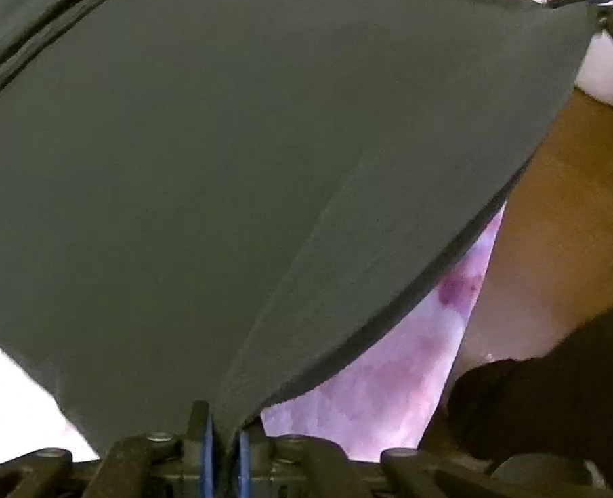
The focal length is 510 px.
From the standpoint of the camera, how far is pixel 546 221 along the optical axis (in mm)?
949

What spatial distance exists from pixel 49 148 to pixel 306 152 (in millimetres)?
164

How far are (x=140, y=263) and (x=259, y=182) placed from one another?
7.9 cm

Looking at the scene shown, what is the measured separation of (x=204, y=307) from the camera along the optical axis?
0.250m

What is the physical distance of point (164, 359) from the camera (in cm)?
23.8

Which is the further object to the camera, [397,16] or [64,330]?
[397,16]

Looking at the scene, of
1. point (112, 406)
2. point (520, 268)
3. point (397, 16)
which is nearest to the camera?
point (112, 406)

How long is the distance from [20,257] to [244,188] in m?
0.139

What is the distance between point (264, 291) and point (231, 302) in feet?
0.058

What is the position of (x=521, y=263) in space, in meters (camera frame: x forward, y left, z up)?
(0.916, -0.422, -0.020)

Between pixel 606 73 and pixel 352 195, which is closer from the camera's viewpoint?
pixel 352 195

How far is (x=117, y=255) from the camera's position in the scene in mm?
260

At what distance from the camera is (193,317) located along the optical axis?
0.811 ft

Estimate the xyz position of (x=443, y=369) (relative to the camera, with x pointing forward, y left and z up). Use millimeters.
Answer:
(268, -78, -65)

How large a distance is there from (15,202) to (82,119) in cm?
7.0

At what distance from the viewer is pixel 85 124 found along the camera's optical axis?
11.64 inches

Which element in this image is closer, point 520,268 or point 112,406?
point 112,406

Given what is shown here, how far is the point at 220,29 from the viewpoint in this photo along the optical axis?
0.326 meters

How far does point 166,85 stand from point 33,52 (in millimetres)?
121

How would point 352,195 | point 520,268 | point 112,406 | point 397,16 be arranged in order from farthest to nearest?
point 520,268 > point 397,16 > point 352,195 > point 112,406

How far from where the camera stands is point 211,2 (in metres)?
0.341

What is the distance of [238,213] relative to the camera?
27.0 centimetres

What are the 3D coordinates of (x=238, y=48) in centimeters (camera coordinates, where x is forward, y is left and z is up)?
(31.7, 4.2, 13.6)
